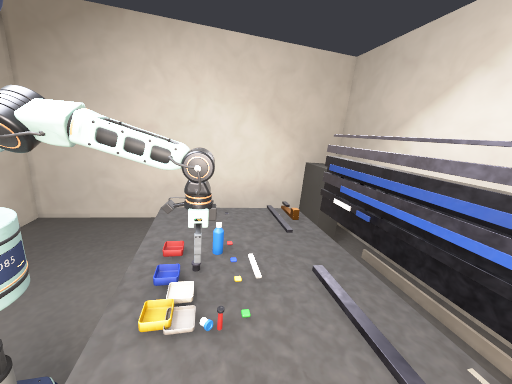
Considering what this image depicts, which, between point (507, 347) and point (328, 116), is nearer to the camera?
point (507, 347)

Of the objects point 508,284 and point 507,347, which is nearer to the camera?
point 508,284

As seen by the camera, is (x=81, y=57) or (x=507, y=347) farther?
(x=81, y=57)

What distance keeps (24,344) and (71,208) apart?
220.5 cm

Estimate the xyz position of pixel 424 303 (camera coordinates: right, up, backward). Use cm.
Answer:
(153.3, -101.4, -196.8)

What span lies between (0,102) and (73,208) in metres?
3.438

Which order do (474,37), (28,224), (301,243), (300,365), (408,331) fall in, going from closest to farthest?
1. (300,365)
2. (408,331)
3. (301,243)
4. (474,37)
5. (28,224)

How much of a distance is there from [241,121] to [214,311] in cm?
293.5

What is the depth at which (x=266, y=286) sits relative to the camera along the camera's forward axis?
88.0cm

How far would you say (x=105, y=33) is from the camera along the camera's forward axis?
2.632 m

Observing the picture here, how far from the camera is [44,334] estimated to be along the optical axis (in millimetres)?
1421

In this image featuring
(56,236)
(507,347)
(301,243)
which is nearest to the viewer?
(301,243)

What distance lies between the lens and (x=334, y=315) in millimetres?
765

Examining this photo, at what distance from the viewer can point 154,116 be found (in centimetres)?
299.2

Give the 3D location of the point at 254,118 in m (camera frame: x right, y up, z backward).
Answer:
(-0.023, 1.122, -3.303)

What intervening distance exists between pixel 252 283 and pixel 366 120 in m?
3.137

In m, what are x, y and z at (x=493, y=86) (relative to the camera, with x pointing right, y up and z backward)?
(1.955, 0.868, -1.781)

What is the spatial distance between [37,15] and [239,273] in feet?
12.109

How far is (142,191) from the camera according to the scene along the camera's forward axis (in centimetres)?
322.5

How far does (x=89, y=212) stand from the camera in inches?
123.56

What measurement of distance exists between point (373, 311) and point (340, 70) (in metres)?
3.618

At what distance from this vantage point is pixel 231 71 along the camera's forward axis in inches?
120.33

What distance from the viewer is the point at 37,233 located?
2608mm
